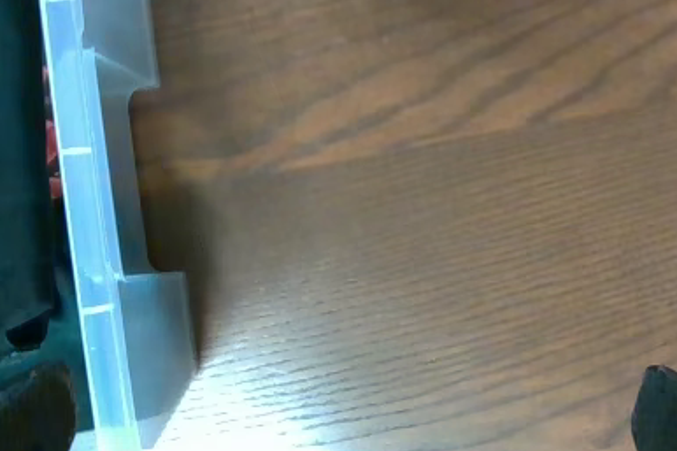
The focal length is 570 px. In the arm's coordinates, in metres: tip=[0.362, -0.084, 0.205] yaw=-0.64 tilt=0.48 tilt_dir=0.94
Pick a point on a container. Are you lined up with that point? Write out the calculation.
Container: at (114, 306)
Going straight down, the gripper lands at: (357, 287)
Offset right in the picture ≈ -0.078 m
Offset up in the picture ≈ 0.006 m (measured parallel to the ground, though from here the point appears below the landing spot)
Picture right, in the arm's axes = (cos(yaw), sin(yaw)) = (cos(-0.64), sin(-0.64)) = (0.802, -0.597)
Picture up, in the arm's axes = (-sin(yaw), cos(yaw)) = (0.597, 0.802)
Move = offset right * picture right + offset up * picture up = -0.078 * (0.802, -0.597) + 0.006 * (0.597, 0.802) = (-0.059, 0.051) m
Goal = tip + move = (0.362, -0.084) + (-0.059, 0.051) = (0.303, -0.033) m
Length of the move = sqrt((-0.059)^2 + 0.051^2) = 0.078 m
Lined up (within 0.02 m)? 0.078 >= 0.02, so no
